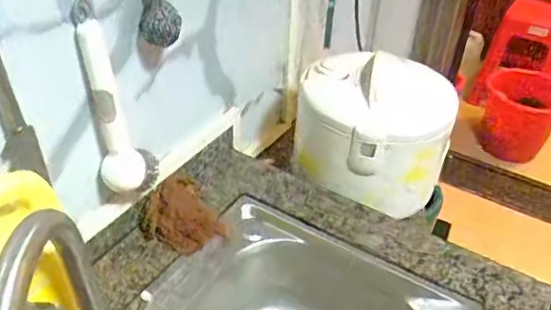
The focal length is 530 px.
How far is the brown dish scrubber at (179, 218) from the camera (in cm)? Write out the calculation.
Endpoints: (158, 185), (202, 247)
Actual span ≈ 11.9 cm
Span in the image = √((202 - 158)² + (247 - 185)²) = 76 px
Depth = focal length × actual span / span in the image = 530 × 11.9 / 76 = 83.0 cm
